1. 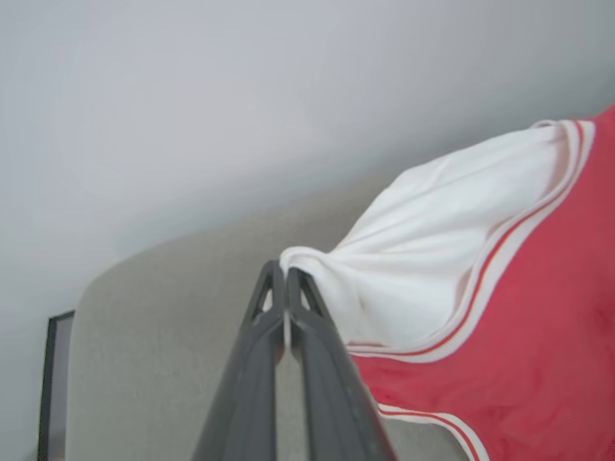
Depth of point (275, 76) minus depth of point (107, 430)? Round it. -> Around 3 inches, I think.
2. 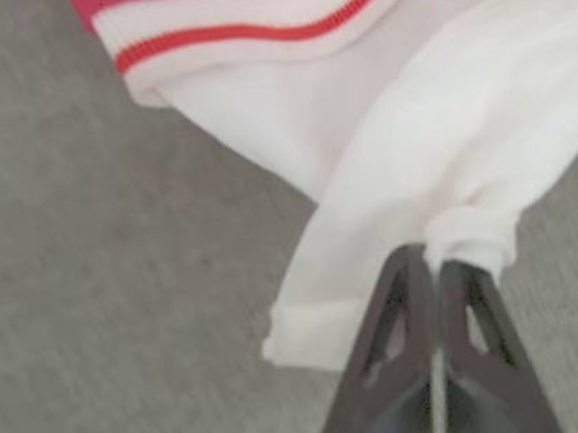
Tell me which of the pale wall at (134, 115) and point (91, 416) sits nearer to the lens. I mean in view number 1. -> Pretty sure it's point (91, 416).
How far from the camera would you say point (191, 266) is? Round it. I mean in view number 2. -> Its depth is about 7 inches.
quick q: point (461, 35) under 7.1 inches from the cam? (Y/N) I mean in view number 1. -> N
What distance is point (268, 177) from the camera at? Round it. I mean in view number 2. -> 7 inches from the camera.
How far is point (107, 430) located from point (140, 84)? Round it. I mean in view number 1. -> Estimated: 16 inches.
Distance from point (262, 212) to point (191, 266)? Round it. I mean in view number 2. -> Around 1 inch, point to point.
